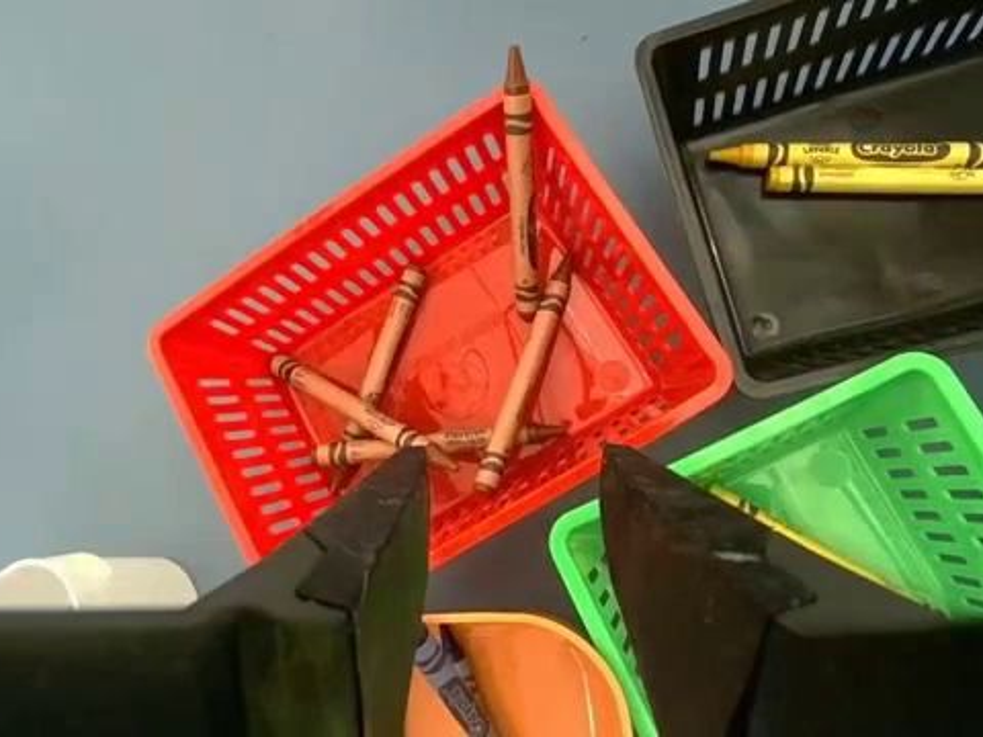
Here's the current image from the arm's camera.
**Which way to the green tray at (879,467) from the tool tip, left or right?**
Looks like right.

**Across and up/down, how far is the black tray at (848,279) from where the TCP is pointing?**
That's 0.123 metres to the right and 0.004 metres up.

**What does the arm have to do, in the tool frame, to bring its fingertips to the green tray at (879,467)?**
Measured from the fingertips in the end effector's frame, the green tray at (879,467) lies 0.126 metres to the right, 0.049 metres down and 0.090 metres forward.

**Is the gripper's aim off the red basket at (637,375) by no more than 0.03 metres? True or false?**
False.

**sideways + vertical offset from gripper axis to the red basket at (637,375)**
The in-plane displacement from the gripper axis to the red basket at (637,375) amounts to 0.055 metres to the right and 0.030 metres down.

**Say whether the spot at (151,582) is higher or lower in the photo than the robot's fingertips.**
In the photo, the spot at (151,582) appears lower than the robot's fingertips.

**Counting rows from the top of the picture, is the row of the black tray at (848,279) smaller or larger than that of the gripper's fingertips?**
The row number is smaller for the black tray at (848,279).

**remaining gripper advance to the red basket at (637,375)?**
Estimated 0.123 metres.

